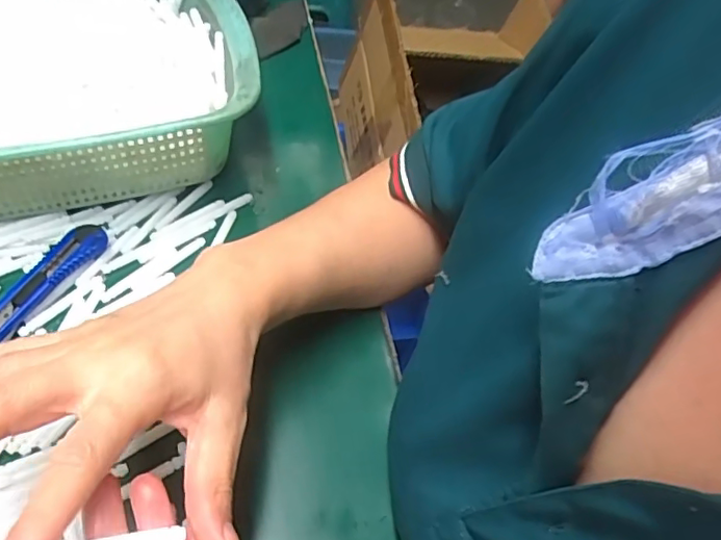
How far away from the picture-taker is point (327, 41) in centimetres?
166.9

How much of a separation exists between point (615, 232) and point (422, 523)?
0.453 ft

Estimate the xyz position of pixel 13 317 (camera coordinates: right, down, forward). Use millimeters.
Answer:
(-204, 28, 328)

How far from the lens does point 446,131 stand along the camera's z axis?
0.35m

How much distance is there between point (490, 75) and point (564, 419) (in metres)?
0.71

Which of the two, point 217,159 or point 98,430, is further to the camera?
point 217,159

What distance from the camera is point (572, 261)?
19.7 cm

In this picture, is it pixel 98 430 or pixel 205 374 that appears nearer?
pixel 98 430

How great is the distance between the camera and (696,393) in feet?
0.61

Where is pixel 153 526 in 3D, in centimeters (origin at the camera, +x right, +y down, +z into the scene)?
(-7.8, 9.7, 21.5)

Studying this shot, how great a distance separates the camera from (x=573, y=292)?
19.7cm

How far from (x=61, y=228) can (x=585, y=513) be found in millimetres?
343

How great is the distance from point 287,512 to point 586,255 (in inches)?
7.41

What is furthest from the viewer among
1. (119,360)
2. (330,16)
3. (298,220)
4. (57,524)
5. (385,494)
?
(330,16)

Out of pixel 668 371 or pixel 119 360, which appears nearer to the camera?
pixel 668 371

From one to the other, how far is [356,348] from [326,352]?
0.02m

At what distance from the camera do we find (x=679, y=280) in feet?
0.62

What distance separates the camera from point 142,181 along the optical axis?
0.39 m

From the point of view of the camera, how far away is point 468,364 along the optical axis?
25.2 cm

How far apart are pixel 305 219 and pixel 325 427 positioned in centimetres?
11.8

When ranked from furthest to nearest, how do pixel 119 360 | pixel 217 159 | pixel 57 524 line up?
pixel 217 159 > pixel 119 360 > pixel 57 524

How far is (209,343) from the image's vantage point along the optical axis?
24.6 centimetres

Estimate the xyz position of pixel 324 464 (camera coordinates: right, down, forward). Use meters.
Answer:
(-0.020, 0.102, 0.311)
